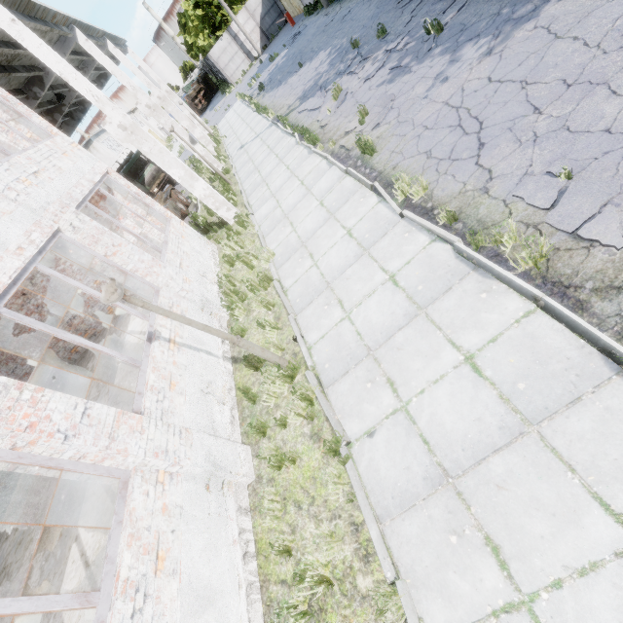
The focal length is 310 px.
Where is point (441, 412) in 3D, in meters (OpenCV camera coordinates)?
(1.57, 1.22, 3.77)

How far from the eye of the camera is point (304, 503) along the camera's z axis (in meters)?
4.37

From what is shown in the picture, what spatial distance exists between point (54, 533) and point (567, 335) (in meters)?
9.46

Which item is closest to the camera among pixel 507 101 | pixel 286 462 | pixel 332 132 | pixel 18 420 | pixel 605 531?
pixel 605 531

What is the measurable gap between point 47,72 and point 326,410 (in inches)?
731

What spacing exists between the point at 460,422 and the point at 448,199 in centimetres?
378

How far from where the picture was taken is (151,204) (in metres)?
10.5

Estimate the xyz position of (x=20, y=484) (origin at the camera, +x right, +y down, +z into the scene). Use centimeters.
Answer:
(-893, 531, 957)

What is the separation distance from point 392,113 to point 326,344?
261 inches

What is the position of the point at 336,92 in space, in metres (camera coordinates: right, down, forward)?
(0.90, -7.91, 11.28)

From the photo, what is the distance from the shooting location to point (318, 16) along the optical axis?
22.5 metres

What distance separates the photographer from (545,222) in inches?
160

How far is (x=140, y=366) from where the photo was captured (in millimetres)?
5434

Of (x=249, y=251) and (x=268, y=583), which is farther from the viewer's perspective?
(x=249, y=251)

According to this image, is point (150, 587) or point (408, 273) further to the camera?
point (408, 273)

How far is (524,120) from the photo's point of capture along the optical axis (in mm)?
5164

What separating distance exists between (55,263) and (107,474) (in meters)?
9.96

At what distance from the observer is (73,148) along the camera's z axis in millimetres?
8797

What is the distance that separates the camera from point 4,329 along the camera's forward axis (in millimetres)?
11523

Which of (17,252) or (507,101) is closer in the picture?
(17,252)

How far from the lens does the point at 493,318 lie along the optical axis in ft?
12.8

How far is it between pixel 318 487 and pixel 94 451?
286cm

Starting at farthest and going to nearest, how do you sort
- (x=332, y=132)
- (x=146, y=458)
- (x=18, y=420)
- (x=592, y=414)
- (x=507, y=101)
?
(x=332, y=132), (x=507, y=101), (x=146, y=458), (x=18, y=420), (x=592, y=414)
